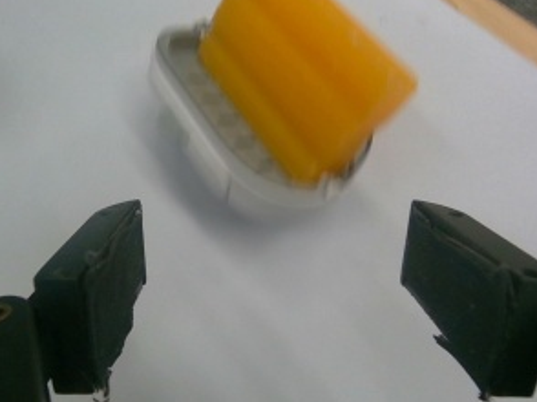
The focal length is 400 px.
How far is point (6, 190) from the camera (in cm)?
23.7
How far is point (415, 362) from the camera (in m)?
0.199
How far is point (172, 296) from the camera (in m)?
0.212
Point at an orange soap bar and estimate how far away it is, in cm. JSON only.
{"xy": [315, 83], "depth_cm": 18.6}
